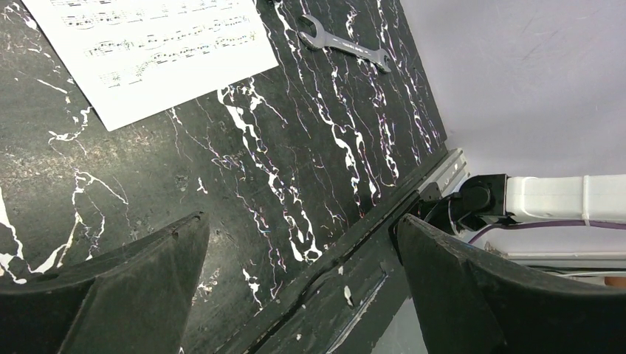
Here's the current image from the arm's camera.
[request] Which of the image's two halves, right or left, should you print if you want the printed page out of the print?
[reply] right
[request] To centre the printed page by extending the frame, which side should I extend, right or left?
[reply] left
